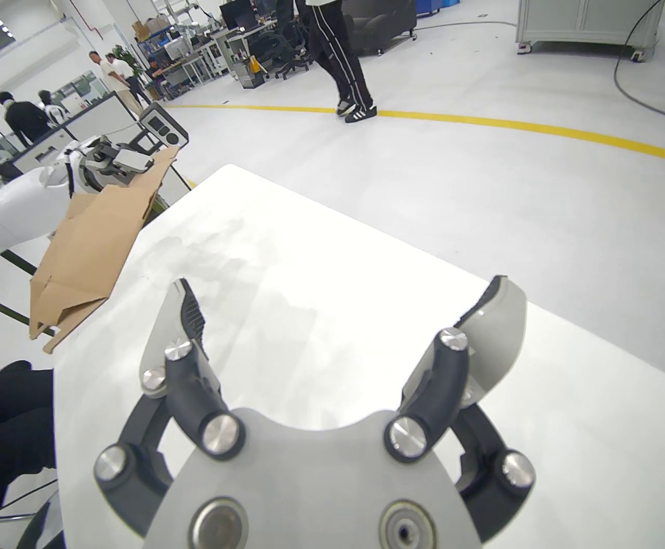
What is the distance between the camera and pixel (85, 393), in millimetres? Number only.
373
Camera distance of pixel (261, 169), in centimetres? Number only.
198
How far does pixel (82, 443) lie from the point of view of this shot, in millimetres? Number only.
321
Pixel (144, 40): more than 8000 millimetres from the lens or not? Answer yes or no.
No
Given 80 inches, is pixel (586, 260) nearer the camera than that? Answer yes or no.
Yes
